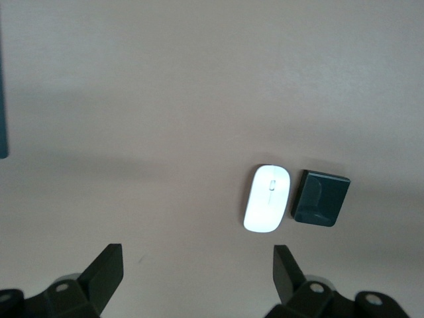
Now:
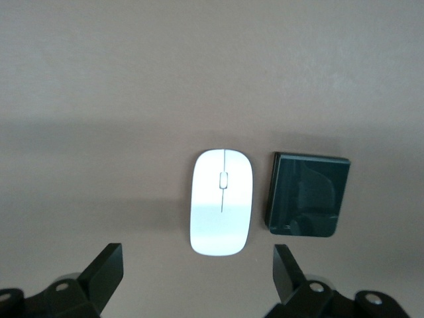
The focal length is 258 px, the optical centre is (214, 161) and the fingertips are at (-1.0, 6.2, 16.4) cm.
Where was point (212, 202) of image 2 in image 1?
[263, 198]
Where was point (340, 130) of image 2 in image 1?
[347, 160]
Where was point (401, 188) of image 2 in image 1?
[381, 201]
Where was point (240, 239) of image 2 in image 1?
[275, 223]
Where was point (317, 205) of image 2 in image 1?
[325, 206]
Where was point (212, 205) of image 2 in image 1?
[263, 199]
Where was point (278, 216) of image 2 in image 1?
[301, 210]
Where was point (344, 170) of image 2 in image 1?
[346, 186]
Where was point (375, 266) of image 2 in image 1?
[358, 251]
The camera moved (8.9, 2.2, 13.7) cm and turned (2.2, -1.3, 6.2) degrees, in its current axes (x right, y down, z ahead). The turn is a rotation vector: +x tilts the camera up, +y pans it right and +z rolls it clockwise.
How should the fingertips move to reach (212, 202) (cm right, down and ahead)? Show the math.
Same point in image 1: (263, 198)
Lens distortion: small
With the camera's turn undone = (263, 198) rotated by (-2.2, 1.3, -6.2) degrees = (274, 202)
Disparity in x = 274 - 212 = 62 px
Pixels from centre = 274 - 214 = 60 px
Depth = (focal length × move right - pixels from centre × move ahead) / disparity = (258 × 8.9 - 60 × 13.7) / 62 = (2296.2 - 822) / 62 = 1474.2 / 62 = 23.8 cm
Right of the camera = (x - centre x) × depth / focal length = (212 - 214) × 23.8 / 258 = -0.2 cm
Down from the camera = (y - centre y) × depth / focal length = (202 - 161) × 23.8 / 258 = 3.8 cm
Offset = (right, down, depth) - fingertips = (-0.2, 3.8, 23.8) - (-1.0, 6.2, 16.4) = (0.8, -2.4, 7.4) cm
Would closing now pinch that exact spot? no
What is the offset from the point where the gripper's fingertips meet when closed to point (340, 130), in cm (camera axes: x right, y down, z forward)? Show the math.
Same point in image 1: (347, 160)
Lens distortion: small
With the camera's turn undone = (347, 160) rotated by (-2.2, 1.3, -6.2) degrees = (354, 155)
Disparity in y = 155 - 130 = 25 px
Pixels from centre = 155 - 161 = -6 px
Depth = (focal length × move down - pixels from centre × move ahead) / disparity = (258 × 2.2 - (-6) × 13.7) / 25 = (567.6 - (-82.2)) / 25 = 649.8 / 25 = 26.0 cm
Right of the camera ≈ 12.9 cm
Down from the camera ≈ -3.2 cm
Offset = (right, down, depth) - fingertips = (12.9, -3.2, 26.0) - (-1.0, 6.2, 16.4) = (13.9, -9.4, 9.6) cm
Would closing now pinch that exact spot? no
